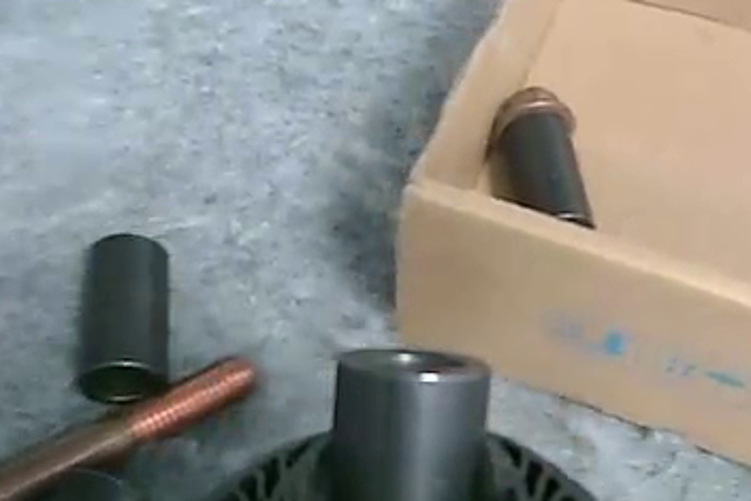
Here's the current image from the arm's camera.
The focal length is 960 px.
what is distance between the upright dark sleeve at 404,489 and the bolt at 56,463
Use centimetres. Number only. 10
What size is the loose sleeve at 122,320 along its longest edge? Use centimetres. Number only. 4
Is the upright dark sleeve at 404,489 nearer to the camera than the cardboard box, or the other way round? upright dark sleeve
What distance is the loose sleeve at 122,320 from the camera at? Use centimetres. Number only. 19
Tell me how far into the scene the bolt sits, measured from the camera. Use centimetres. Number only. 18
